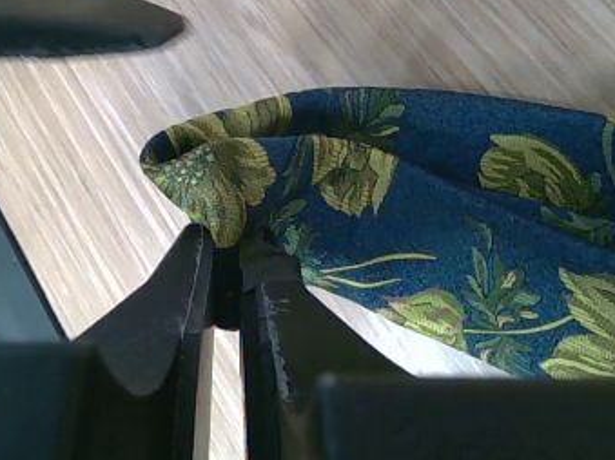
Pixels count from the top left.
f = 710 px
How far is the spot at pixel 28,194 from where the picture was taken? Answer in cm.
Around 32.4cm.

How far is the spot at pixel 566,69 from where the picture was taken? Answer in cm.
Around 13.1cm.

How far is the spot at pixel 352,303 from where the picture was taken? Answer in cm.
Around 18.2cm.

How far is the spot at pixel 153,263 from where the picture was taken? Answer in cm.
Around 25.9cm.

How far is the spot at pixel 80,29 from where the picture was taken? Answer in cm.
Around 9.6cm.

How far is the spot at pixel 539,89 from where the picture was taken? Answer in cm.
Around 13.6cm.

